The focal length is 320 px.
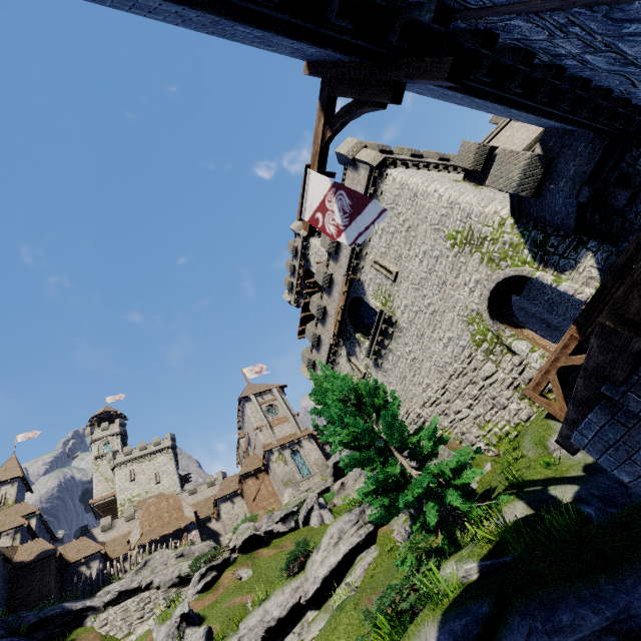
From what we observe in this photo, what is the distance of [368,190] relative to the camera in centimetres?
2059

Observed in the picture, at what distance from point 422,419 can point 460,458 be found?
35.0ft

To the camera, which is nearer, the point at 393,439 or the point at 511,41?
the point at 511,41

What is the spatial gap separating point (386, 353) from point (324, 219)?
16409 mm

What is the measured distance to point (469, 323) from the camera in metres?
16.3

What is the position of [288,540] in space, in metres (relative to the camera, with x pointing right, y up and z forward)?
(-2.34, -16.29, 23.75)

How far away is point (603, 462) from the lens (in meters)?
4.45

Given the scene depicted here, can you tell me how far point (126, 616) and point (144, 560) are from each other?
387cm

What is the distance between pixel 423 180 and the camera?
17594mm

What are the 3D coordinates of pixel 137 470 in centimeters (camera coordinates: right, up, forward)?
(-3415, -2797, 5988)

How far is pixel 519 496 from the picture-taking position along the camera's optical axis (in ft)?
29.2

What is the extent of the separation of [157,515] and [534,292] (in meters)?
46.2

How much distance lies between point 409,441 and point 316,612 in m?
8.51

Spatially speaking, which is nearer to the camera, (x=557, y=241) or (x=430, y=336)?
(x=557, y=241)

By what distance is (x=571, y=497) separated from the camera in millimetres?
8141

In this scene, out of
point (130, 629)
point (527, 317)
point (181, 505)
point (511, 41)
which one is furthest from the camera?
point (181, 505)

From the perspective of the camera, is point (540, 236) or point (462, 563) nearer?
point (462, 563)

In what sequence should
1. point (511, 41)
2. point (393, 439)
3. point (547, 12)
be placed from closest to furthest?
point (547, 12), point (511, 41), point (393, 439)

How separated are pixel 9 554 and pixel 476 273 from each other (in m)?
45.7

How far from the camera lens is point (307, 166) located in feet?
23.1

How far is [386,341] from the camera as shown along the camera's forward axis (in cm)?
2166

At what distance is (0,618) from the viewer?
2019 centimetres

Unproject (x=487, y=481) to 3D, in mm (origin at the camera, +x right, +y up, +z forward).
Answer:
(6752, -6509, 12977)
